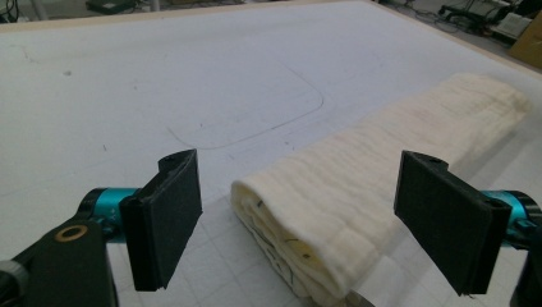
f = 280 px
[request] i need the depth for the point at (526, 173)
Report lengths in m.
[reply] Estimated at 0.227 m.
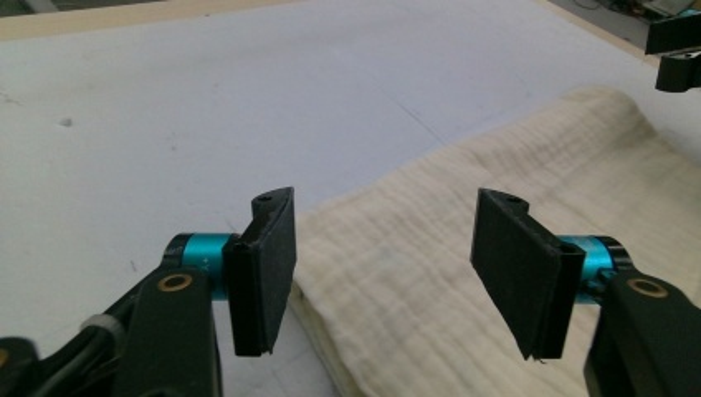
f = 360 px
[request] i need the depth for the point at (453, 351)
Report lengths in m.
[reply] Estimated at 0.147 m.
